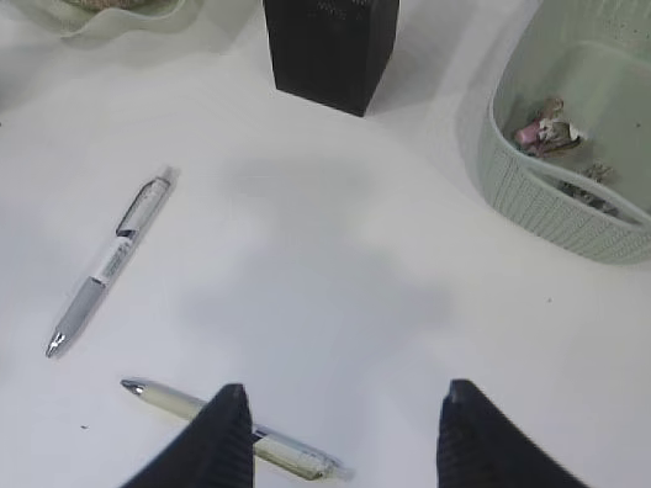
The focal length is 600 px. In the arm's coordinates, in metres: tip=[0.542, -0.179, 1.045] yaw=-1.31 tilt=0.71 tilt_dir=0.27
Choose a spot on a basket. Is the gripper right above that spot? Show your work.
Basket: at (533, 205)
Spot straight below the gripper: (339, 432)
Gap right in the image ~ 0.119 m
Gap up in the image ~ 0.133 m
Image right, in the arm's axes = (cos(yaw), sin(yaw)) = (cos(-1.31), sin(-1.31)) = (0.258, -0.966)
Image up, in the arm's axes = (-sin(yaw), cos(yaw)) = (0.966, 0.258)
Move = gap right * image right + gap up * image up = 0.119 * (0.258, -0.966) + 0.133 * (0.966, 0.258) = (0.159, -0.081) m
Target = tip + move = (0.542, -0.179) + (0.159, -0.081) = (0.701, -0.260) m
Length of the move = sqrt(0.159**2 + (-0.081)**2) = 0.178 m
Lined up (within 0.02 m)? 0.178 >= 0.02, so no
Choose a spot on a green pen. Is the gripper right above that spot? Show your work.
Green pen: at (174, 402)
Spot straight below the gripper: (339, 432)
Gap right in the image ~ -0.099 m
Gap up in the image ~ 0.019 m
Image right, in the arm's axes = (cos(yaw), sin(yaw)) = (cos(-1.31), sin(-1.31)) = (0.258, -0.966)
Image up, in the arm's axes = (-sin(yaw), cos(yaw)) = (0.966, 0.258)
Move = gap right * image right + gap up * image up = -0.099 * (0.258, -0.966) + 0.019 * (0.966, 0.258) = (-0.007, 0.101) m
Target = tip + move = (0.542, -0.179) + (-0.007, 0.101) = (0.535, -0.078) m
Length of the move = sqrt((-0.007)**2 + 0.101**2) = 0.101 m
Lined up (within 0.02 m)? 0.101 >= 0.02, so no
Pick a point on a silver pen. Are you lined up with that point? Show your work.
Silver pen: at (110, 261)
Spot straight below the gripper: (339, 432)
Gap right in the image ~ -0.149 m
Gap up in the image ~ 0.110 m
Image right, in the arm's axes = (cos(yaw), sin(yaw)) = (cos(-1.31), sin(-1.31)) = (0.258, -0.966)
Image up, in the arm's axes = (-sin(yaw), cos(yaw)) = (0.966, 0.258)
Move = gap right * image right + gap up * image up = -0.149 * (0.258, -0.966) + 0.110 * (0.966, 0.258) = (0.068, 0.172) m
Target = tip + move = (0.542, -0.179) + (0.068, 0.172) = (0.610, -0.007) m
Length of the move = sqrt(0.068**2 + 0.172**2) = 0.185 m
Lined up (within 0.02 m)? 0.185 >= 0.02, so no
